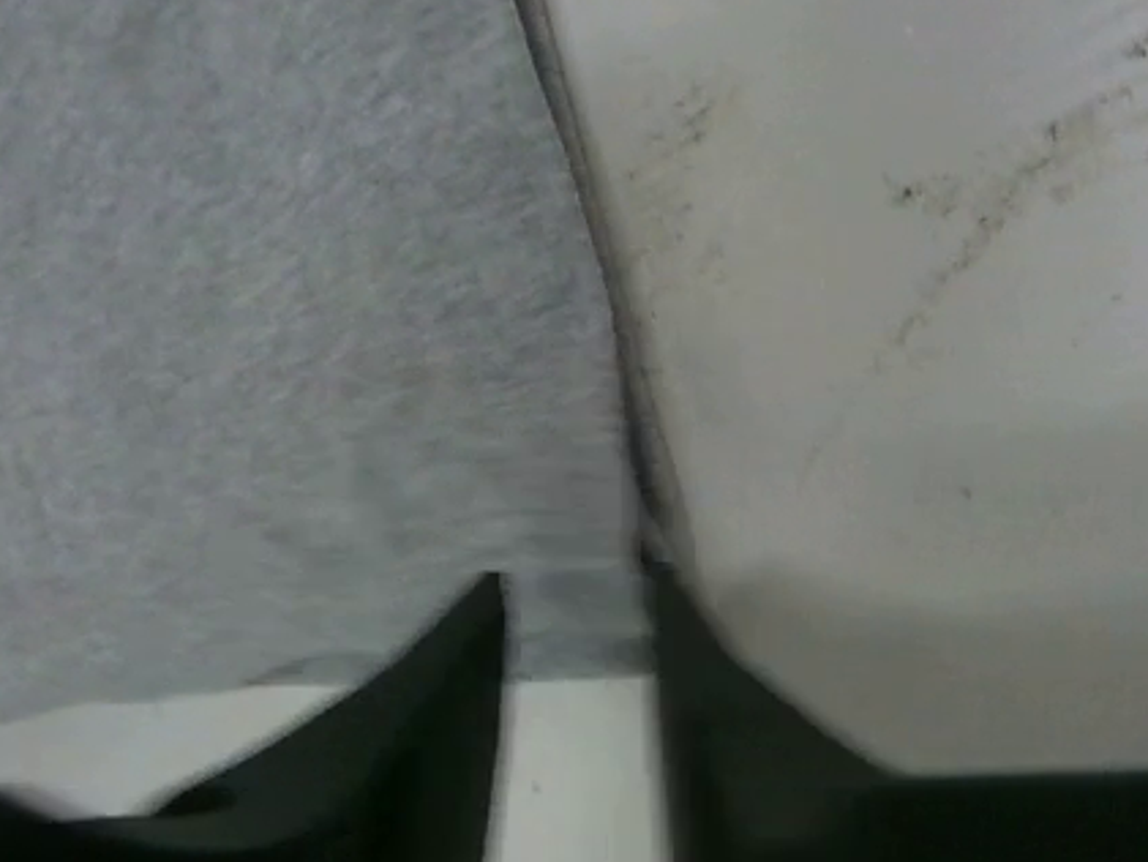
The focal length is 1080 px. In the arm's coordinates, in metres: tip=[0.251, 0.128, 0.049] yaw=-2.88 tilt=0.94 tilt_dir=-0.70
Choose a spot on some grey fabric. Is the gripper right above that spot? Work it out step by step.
Grey fabric: pixel (175, 339)
Where the gripper would land: (708, 545)
Offset right in the picture ≈ -0.146 m
Offset up in the picture ≈ 0.031 m
Picture right, in the arm's axes = (cos(yaw), sin(yaw)) = (cos(-2.88), sin(-2.88)) = (-0.966, -0.259)
Picture up, in the arm's axes = (-sin(yaw), cos(yaw)) = (0.259, -0.966)
Move = offset right * picture right + offset up * picture up = -0.146 * (-0.966, -0.259) + 0.031 * (0.259, -0.966) = (0.149, 0.008) m
Target = tip + move = (0.251, 0.128) + (0.149, 0.008) = (0.400, 0.136) m
Length of the move = sqrt(0.149^2 + 0.008^2) = 0.149 m
Lined up (within 0.02 m)? 0.149 >= 0.02, so no
